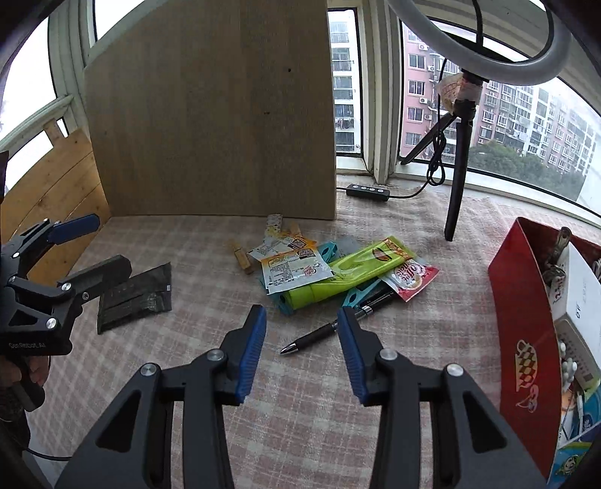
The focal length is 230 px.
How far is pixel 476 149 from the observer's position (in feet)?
1.06

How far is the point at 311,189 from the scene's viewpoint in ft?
0.98

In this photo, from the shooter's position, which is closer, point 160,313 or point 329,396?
point 329,396

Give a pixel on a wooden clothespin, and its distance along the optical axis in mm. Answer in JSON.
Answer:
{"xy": [241, 258], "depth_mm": 274}

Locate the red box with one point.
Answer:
(522, 301)

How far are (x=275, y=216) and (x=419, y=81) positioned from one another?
337 mm

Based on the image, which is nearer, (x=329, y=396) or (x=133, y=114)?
(x=329, y=396)

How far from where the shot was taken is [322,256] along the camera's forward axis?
0.25 metres

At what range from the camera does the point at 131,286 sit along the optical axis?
260mm

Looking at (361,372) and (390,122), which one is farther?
(390,122)

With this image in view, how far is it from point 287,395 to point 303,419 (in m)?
0.03

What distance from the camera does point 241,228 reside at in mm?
331

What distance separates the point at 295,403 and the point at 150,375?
0.14 metres

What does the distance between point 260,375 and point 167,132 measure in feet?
1.20

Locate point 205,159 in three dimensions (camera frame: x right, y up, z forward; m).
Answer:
(-0.143, 0.137, 0.306)

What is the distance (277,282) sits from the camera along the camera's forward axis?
0.688ft

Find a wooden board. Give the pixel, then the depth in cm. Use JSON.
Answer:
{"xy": [210, 113], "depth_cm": 26.1}

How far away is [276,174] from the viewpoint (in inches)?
11.69

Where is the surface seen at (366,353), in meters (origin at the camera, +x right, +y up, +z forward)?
(0.024, -0.038, 0.078)

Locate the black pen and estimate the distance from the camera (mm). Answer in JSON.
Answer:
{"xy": [331, 331], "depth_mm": 203}

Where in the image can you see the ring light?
(456,189)

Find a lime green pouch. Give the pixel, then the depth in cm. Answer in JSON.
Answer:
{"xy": [349, 274], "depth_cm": 22.5}

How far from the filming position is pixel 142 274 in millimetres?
276
